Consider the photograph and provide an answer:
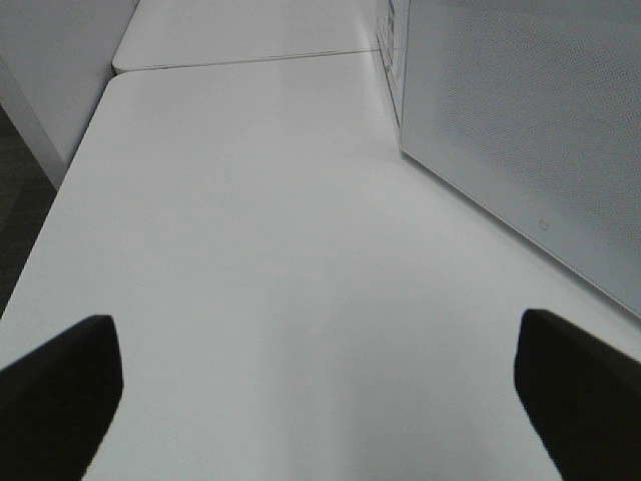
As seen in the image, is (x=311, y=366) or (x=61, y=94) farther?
(x=61, y=94)

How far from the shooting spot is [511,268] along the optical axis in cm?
41.0

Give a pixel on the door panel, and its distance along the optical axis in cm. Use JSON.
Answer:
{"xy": [521, 120], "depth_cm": 36.9}

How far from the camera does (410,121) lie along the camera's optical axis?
0.484 meters

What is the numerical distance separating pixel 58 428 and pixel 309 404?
269 millimetres

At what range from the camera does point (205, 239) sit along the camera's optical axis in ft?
1.493

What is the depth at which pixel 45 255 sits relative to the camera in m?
0.457

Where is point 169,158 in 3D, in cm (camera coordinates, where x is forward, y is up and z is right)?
(53.9, 6.5, -16.2)

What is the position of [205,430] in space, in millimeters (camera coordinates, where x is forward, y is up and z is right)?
(337, -143, -76)

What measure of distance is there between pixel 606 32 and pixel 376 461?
0.292 meters

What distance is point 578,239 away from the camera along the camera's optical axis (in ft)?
1.237

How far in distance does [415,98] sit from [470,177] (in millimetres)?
90

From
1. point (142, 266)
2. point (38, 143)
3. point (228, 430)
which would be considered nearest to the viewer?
point (228, 430)

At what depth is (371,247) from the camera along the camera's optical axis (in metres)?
0.435

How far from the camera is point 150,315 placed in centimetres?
40.3

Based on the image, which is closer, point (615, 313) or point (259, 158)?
point (615, 313)

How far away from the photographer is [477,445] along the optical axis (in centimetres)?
31.8

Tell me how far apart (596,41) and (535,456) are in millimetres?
255
